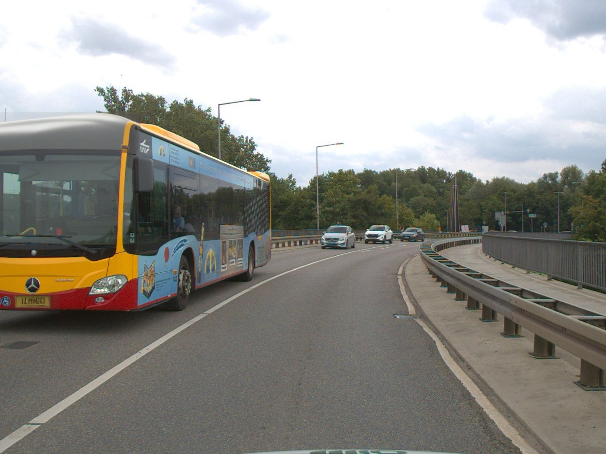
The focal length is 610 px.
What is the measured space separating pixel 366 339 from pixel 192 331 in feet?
8.04

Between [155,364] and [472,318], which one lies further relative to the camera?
[472,318]

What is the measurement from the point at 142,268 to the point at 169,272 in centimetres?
106

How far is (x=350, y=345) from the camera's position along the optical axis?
7.95 metres

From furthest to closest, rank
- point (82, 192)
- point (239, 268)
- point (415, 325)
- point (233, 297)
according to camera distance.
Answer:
1. point (239, 268)
2. point (233, 297)
3. point (82, 192)
4. point (415, 325)

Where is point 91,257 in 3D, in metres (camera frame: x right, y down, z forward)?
(-3.07, 0.42, 8.98)

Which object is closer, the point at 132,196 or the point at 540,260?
the point at 132,196

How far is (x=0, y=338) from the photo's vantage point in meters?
8.02

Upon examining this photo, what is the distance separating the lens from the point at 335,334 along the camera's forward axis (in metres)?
8.77

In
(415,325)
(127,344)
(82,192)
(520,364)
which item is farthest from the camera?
(82,192)

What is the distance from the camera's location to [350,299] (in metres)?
13.1

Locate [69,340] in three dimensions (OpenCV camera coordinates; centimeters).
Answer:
(-301, 139, 801)

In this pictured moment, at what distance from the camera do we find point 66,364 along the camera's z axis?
6.53 m

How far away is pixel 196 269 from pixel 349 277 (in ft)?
26.2

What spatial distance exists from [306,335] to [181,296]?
11.4ft

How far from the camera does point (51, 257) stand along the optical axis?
9011 mm

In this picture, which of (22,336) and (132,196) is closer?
(22,336)

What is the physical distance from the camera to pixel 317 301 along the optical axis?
490 inches

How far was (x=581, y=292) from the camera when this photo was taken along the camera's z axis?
1238cm

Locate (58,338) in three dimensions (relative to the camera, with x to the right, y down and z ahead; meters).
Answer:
(-3.14, 1.36, 7.98)

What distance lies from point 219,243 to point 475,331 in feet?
21.2

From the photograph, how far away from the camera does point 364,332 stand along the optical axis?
29.4ft

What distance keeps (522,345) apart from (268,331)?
11.6 ft
